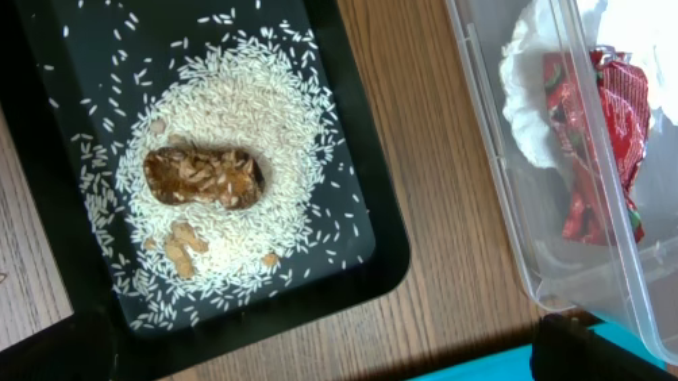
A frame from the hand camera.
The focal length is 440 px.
Query: In which direction and by how much should the end effector translate sideways to align with the shallow black rectangular plastic tray @ (351, 95) in centimetres?
Result: 1.7 centimeters to the right
Query: Still short of the shallow black rectangular plastic tray @ (351, 95) after the jaws advance 40 centimeters straight ahead?
Result: no
